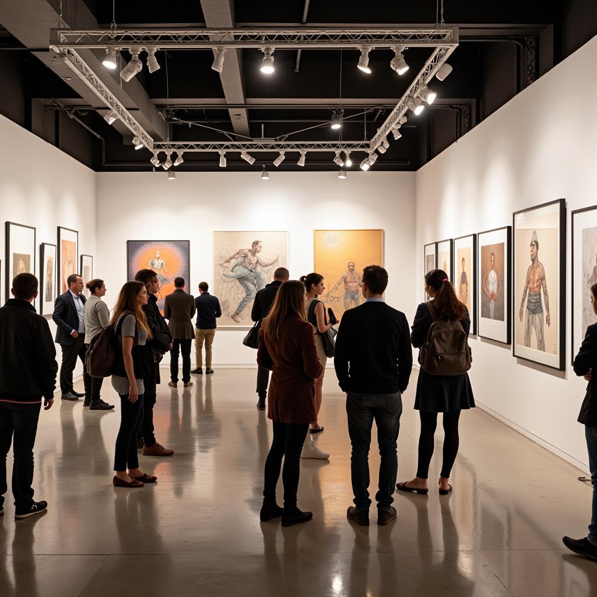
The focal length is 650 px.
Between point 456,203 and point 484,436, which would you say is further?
point 456,203

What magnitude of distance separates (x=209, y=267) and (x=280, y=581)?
32.3ft

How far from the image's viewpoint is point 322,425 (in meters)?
7.48

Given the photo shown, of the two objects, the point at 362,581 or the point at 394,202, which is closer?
the point at 362,581

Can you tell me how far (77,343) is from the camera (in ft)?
29.8

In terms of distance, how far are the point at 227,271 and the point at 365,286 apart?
8.80 meters

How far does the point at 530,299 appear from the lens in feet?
22.1

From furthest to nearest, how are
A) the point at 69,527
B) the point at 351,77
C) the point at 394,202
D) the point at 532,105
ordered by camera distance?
the point at 394,202 → the point at 351,77 → the point at 532,105 → the point at 69,527

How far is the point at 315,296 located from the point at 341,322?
2.02 m

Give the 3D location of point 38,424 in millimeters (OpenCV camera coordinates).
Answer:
(-2995, 1455, 7504)

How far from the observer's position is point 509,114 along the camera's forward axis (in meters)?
7.55

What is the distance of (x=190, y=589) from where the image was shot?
3428 mm

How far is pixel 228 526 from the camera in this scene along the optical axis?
4324 millimetres

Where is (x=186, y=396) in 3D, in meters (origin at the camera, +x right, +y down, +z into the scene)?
(-1.62, 1.43, 9.45)

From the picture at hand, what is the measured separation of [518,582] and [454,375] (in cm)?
158

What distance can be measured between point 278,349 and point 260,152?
9.56 metres

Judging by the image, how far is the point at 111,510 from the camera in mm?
4633

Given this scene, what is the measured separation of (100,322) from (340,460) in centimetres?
385

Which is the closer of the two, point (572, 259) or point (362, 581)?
point (362, 581)

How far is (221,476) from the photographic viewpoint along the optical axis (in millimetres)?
5484

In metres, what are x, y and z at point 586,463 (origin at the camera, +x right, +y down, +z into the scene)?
(2.44, 1.39, 5.51)

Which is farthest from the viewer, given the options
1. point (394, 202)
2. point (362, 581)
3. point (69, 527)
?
point (394, 202)

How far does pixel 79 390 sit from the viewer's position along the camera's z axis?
10.2 meters
